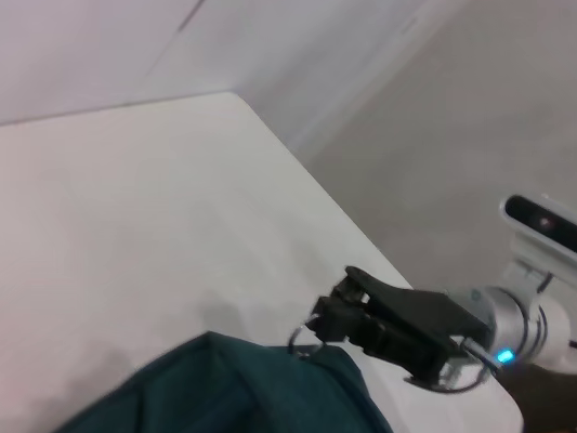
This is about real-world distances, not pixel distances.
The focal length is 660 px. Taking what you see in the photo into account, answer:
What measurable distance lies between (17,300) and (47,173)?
14.0cm

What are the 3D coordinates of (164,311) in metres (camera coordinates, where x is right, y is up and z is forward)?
(-0.103, -0.079, 0.548)

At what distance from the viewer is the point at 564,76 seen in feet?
5.126

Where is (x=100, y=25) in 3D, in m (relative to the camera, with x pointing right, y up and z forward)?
(-0.152, 0.154, 0.545)

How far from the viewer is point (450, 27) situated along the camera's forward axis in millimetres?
1623

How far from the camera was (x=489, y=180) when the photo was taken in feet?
5.561

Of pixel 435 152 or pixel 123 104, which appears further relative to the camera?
pixel 435 152

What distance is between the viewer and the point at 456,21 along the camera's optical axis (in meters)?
1.613

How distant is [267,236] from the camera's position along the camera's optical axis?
72.8 centimetres

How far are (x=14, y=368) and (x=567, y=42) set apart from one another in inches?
57.90

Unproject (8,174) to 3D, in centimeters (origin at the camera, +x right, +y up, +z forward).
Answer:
(-22.3, 3.3, 53.5)

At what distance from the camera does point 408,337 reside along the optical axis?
43.9 cm

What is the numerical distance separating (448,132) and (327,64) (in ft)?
2.170

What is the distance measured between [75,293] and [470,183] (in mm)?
1379

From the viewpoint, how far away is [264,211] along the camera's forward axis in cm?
76.0

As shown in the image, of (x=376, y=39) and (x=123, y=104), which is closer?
(x=123, y=104)

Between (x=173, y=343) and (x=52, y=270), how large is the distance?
109 millimetres

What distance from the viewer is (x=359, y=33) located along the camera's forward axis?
1113 millimetres

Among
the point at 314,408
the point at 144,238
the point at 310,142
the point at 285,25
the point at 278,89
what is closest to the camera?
the point at 314,408

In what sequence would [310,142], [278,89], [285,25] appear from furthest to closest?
[310,142] → [278,89] → [285,25]

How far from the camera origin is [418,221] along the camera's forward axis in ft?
5.905

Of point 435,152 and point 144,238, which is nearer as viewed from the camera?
point 144,238

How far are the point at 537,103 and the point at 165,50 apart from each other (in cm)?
118.9
